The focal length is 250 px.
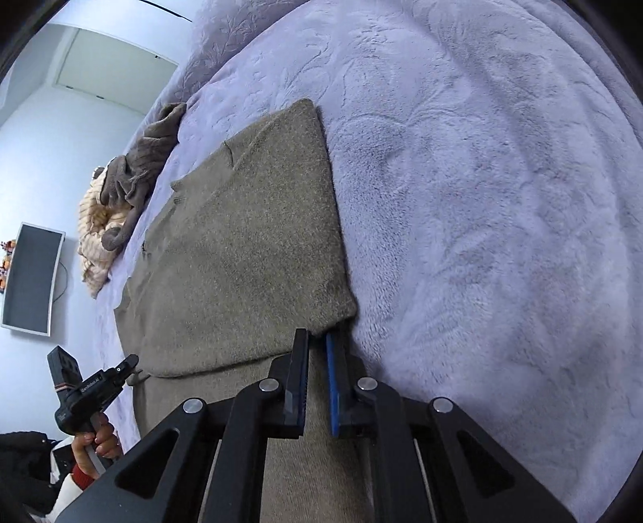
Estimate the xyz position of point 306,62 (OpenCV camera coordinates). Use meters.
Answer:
(-0.009, -0.193, 0.164)

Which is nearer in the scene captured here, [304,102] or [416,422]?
[416,422]

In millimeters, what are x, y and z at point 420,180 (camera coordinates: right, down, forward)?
(48, -44, 101)

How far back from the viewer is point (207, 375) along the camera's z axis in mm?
169

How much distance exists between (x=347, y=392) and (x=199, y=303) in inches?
5.63

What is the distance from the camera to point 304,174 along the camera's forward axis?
133 mm

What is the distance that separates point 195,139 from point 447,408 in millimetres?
397

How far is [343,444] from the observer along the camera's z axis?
0.099 metres

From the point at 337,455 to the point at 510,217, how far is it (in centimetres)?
13.3

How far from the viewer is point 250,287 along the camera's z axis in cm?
14.6

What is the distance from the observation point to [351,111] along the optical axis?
0.410 feet

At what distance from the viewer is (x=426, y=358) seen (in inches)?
3.50

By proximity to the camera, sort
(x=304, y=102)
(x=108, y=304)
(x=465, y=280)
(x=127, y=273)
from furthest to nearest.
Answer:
(x=108, y=304), (x=127, y=273), (x=304, y=102), (x=465, y=280)

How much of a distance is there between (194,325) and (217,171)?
0.452 ft

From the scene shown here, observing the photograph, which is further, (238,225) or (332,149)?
(238,225)

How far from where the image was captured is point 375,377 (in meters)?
0.101

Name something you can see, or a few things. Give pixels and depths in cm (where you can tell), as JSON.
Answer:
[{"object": "monitor", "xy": [31, 277]}, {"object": "sweater", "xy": [240, 250], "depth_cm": 15.4}]

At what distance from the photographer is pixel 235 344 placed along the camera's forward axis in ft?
0.482
